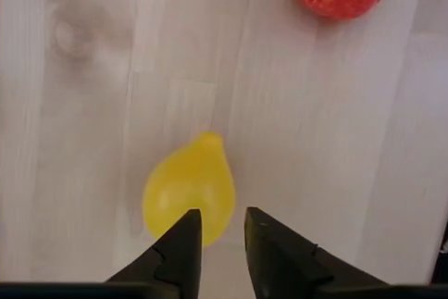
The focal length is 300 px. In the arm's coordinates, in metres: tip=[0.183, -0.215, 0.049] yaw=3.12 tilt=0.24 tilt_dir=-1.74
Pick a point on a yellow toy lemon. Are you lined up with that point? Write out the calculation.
Yellow toy lemon: pixel (190, 184)
Where the gripper would land: (208, 206)
Offset right in the picture ≈ -0.008 m
Offset up in the picture ≈ 0.010 m
Picture right, in the arm's axes = (cos(yaw), sin(yaw)) = (cos(3.12), sin(3.12)) = (-1.000, 0.022)
Picture up, in the arm's axes = (-sin(yaw), cos(yaw)) = (-0.022, -1.000)
Move = offset right × picture right + offset up × picture up = -0.008 × (-1.000, 0.022) + 0.010 × (-0.022, -1.000) = (0.008, -0.010) m
New position = tip + move = (0.183, -0.215) + (0.008, -0.010) = (0.191, -0.225) m
Distance to move = √(0.008² + (-0.010)²) = 0.013 m
Lined up (within 0.02 m)? 0.013 < 0.02, so yes
